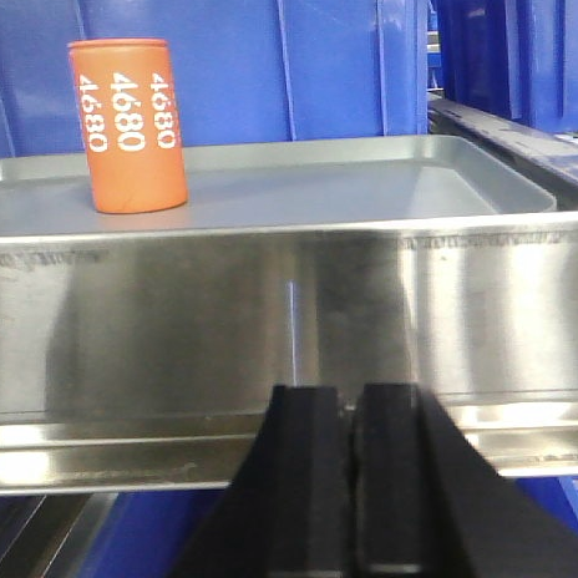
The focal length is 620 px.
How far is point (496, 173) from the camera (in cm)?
32.3
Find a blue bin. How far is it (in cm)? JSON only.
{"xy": [282, 60], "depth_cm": 43.8}
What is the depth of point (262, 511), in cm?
7.7
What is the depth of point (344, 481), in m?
0.084
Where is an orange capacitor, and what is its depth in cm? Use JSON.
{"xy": [123, 74], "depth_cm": 29.0}
